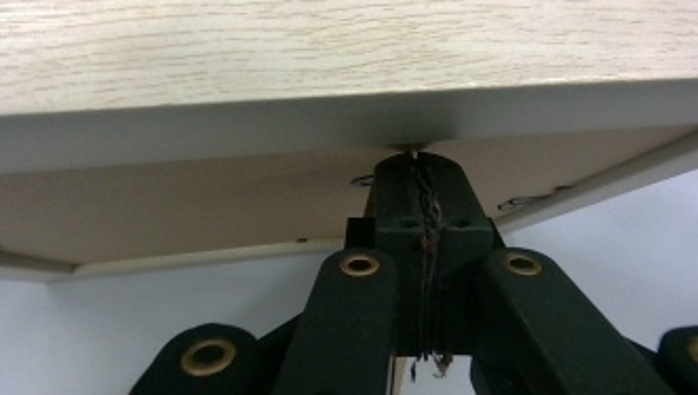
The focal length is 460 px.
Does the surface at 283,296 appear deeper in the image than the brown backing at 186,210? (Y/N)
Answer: Y.
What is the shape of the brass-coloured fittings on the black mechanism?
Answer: The fittings are round rings.
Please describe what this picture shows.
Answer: A black mechanical gripper with brass-coloured rings at its joints is positioned against a pale wood-grain object with a recessed brown panel, above a plain light surface.
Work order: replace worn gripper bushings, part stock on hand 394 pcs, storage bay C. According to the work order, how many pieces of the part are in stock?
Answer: 394 pcs
